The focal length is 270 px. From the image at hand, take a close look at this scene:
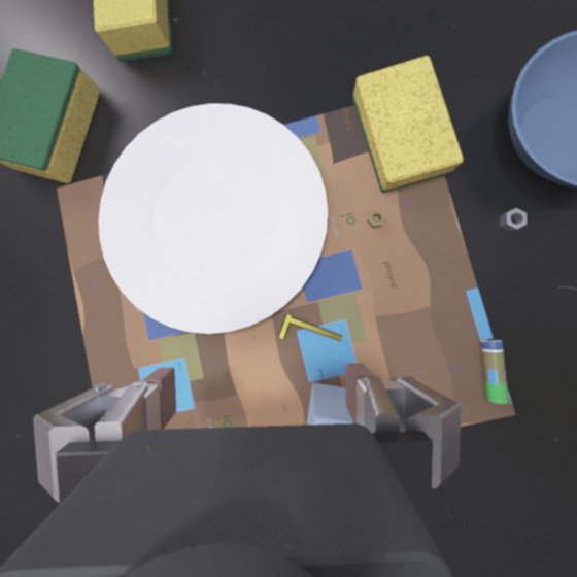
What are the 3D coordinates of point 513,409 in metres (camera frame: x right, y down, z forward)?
(0.193, 0.104, 0.228)

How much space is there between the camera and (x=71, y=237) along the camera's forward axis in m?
0.27

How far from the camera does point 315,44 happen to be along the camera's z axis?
264mm

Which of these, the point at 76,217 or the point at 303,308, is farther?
the point at 76,217

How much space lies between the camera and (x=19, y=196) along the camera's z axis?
10.86 inches

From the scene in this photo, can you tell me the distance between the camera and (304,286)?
24.7 cm

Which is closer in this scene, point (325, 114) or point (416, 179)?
point (416, 179)

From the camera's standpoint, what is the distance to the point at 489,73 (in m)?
0.25

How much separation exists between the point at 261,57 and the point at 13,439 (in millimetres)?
449

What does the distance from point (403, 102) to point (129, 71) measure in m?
0.28

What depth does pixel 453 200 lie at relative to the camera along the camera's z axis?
0.805ft

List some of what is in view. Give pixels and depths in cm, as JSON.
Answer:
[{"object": "battery", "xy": [495, 371], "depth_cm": 21.9}, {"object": "nut", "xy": [378, 215], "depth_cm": 24.3}, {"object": "hex key", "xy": [307, 327], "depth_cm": 23.9}, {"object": "sponge", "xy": [406, 125], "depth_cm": 22.5}, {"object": "plate", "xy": [212, 218], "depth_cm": 25.3}]

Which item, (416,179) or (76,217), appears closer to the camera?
(416,179)

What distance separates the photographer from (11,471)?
258 mm

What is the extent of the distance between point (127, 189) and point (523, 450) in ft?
1.39

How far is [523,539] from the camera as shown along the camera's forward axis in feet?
0.73

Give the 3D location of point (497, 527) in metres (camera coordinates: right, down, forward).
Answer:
(0.177, 0.202, 0.226)

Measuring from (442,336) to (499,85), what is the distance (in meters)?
0.24
